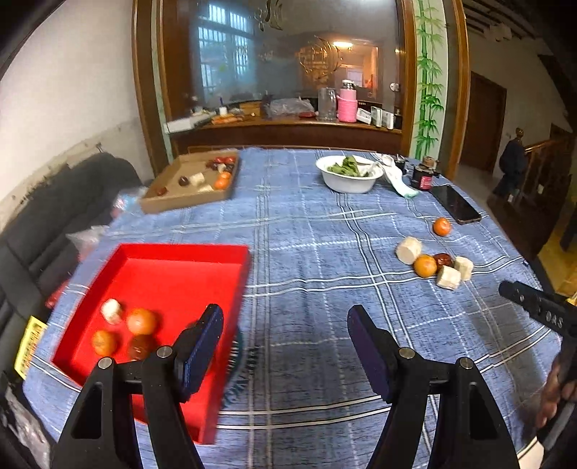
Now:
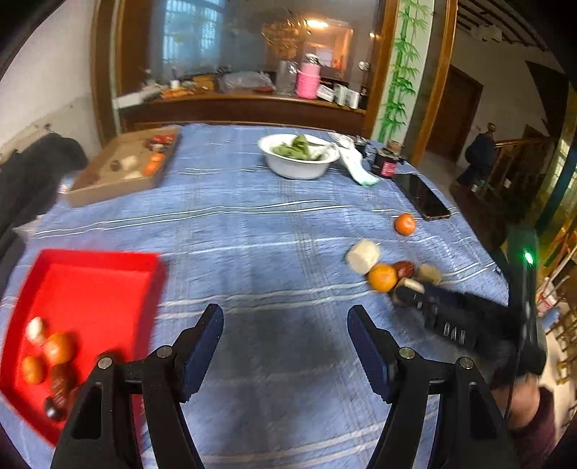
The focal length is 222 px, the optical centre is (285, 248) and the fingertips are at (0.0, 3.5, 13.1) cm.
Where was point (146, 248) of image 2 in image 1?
[231, 244]
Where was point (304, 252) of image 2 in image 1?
[363, 248]
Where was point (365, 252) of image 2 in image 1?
[410, 245]
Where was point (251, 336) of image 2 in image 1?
[325, 308]
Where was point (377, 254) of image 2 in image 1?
[420, 248]
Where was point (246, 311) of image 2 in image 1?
[320, 290]
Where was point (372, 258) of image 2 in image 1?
[416, 250]
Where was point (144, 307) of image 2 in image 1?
[237, 288]
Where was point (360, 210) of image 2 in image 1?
[404, 217]
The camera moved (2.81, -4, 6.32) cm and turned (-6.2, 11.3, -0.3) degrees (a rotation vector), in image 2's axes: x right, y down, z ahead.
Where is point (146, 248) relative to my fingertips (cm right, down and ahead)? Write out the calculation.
Same point in image 1: (231, 244)
Lens distortion: too large to triangulate
Estimated depth: about 25.0 cm
Right of the camera: about -18.2 cm
Down from the camera: about -0.1 cm
Offset = (right, down, depth) - fingertips = (-18.2, -0.1, 25.0) - (0.0, 3.5, 13.1) = (-18.2, -3.6, 11.9) cm
Is that point where the fingertips would close? no
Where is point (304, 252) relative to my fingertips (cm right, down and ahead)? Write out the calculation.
Same point in image 1: (363, 248)
Lens distortion: small
With the camera's turn undone = (363, 248) rotated by (6.2, -11.3, 0.3) degrees = (317, 225)
Parallax in y = 225 - 252 = -27 px
Pixels from centre = 225 - 248 = -23 px
Depth = (focal length * move down - pixels from centre * move ahead) / parallax = (222 * (-4) - (-23) * 6.32) / (-27) = (-888 - (-145.36)) / (-27) = -742.64 / (-27) = 27.5 cm
Right of the camera = (x - centre x) * depth / focal length = (304 - 285) * 27.5 / 222 = 2.4 cm
Down from the camera = (y - centre y) * depth / focal length = (252 - 248) * 27.5 / 222 = 0.5 cm
Offset = (right, down, depth) - fingertips = (2.4, 0.5, 27.5) - (0.0, 3.5, 13.1) = (2.4, -3.0, 14.4) cm
Is that point where the fingertips would close? no
